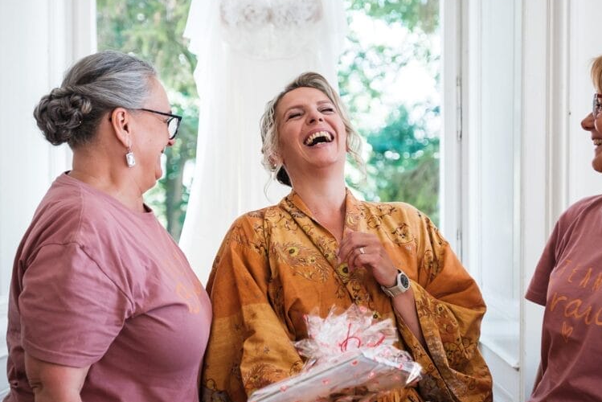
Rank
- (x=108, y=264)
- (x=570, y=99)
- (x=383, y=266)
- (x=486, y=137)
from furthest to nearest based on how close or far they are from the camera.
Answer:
(x=486, y=137) > (x=570, y=99) > (x=383, y=266) > (x=108, y=264)

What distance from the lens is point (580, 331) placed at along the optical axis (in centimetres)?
154

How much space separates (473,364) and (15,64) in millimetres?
1793

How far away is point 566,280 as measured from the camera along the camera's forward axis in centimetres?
163

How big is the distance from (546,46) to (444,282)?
90 cm

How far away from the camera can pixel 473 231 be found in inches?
120

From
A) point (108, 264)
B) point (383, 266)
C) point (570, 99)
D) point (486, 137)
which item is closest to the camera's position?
point (108, 264)

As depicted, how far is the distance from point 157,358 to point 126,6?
6.69ft

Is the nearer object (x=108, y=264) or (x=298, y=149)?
(x=108, y=264)

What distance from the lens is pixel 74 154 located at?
5.22ft

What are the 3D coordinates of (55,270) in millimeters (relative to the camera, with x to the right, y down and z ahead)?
(-432, 122, 1383)

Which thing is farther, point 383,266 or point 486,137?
point 486,137

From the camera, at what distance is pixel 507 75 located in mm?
2613

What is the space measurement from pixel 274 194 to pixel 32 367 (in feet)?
5.60

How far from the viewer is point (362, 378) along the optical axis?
139 centimetres

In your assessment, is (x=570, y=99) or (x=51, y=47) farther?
(x=51, y=47)

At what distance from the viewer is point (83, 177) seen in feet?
5.14

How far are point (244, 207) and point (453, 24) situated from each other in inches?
44.0

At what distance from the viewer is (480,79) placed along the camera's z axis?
2.96 metres

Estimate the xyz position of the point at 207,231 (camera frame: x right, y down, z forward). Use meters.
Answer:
(-0.35, 0.11, 2.95)

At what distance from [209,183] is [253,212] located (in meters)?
1.02

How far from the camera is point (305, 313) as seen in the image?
1.79 m

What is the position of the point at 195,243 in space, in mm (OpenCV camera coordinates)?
(-395, 158, 2933)
